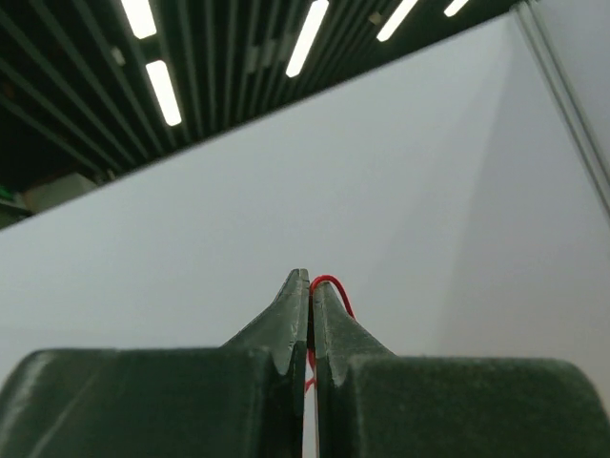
1. In this picture, how far from the camera is the surface at (x=292, y=97)? Report lengths in centimetres.
407.1
2. Which is farther from the spot the photo was taken from, the surface at (x=88, y=264) or the surface at (x=440, y=207)?
surface at (x=440, y=207)
3. So how far away from us is the surface at (x=189, y=329) in this picture? Report lengths in centimetres.
64.8
4. How far from the camera would you say the surface at (x=317, y=105) is? Report lengths in centimetres.
72.2
